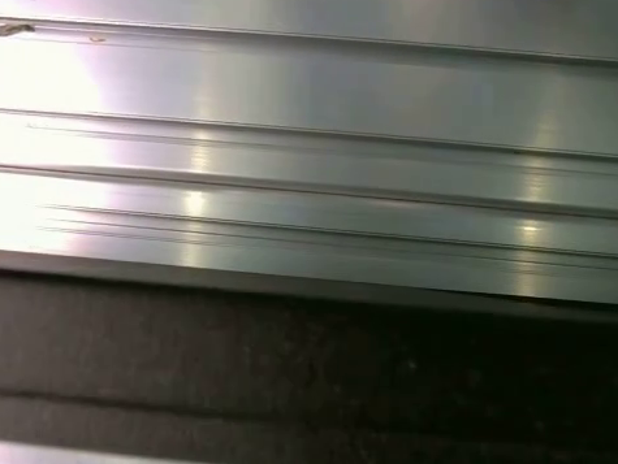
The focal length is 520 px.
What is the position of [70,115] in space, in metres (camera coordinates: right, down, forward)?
(-0.107, -0.053, 0.231)

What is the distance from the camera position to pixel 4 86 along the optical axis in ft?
0.752

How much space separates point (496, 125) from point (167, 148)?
0.480ft

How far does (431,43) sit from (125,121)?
0.139 m

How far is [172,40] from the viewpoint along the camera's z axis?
223mm

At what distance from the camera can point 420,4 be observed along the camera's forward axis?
0.713 ft

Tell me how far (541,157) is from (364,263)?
91 mm

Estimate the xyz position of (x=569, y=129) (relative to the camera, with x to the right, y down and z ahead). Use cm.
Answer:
(11.3, -4.5, 22.3)

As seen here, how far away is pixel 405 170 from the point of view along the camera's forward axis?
0.231 meters

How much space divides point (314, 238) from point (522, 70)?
11.6cm

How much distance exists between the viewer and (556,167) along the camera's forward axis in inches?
8.94

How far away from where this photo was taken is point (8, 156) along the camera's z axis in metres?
0.237

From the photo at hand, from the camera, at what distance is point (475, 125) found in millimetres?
224

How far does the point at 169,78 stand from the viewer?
0.742 ft

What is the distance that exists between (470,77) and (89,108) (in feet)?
0.552

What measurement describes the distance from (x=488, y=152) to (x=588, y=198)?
0.050m

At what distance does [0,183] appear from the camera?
24.0 cm

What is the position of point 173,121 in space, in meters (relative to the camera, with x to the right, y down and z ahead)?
(-0.060, -0.049, 0.230)
